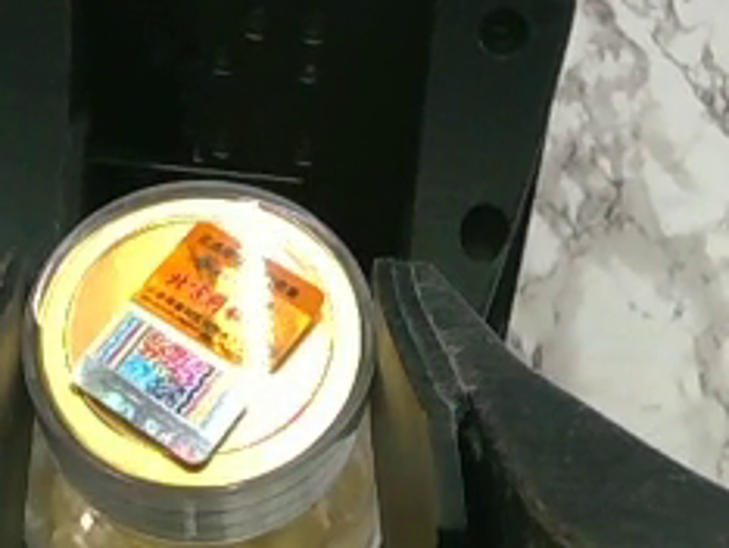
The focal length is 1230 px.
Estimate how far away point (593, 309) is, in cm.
56.5
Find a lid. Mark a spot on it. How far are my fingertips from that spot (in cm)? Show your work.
Where the fingertips would meet: at (211, 281), depth ≈ 14.9 cm
Lid: at (194, 428), depth ≈ 12.7 cm
Forward = object depth - fingertip depth = 12.7 - 14.9 = -2.2 cm
Right of the fingertips ≈ -0.1 cm
Down from the fingertips ≈ 1.3 cm
Distance = sqrt(forward^2 + right^2 + down^2) = sqrt((-2.2)^2 + (-0.1)^2 + 1.3^2) = 2.6 cm
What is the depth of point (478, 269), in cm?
19.8
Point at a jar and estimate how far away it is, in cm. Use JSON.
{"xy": [204, 515], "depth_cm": 12.7}
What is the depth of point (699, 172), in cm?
61.5
